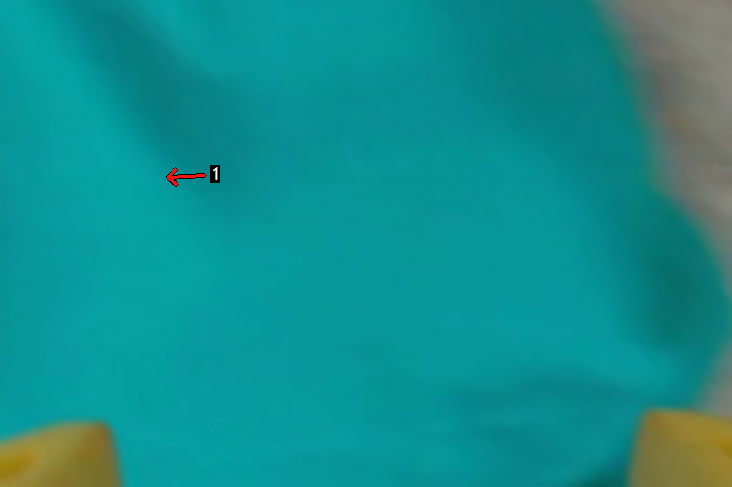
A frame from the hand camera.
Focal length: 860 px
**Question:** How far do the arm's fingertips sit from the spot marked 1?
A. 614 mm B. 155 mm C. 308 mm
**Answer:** B.

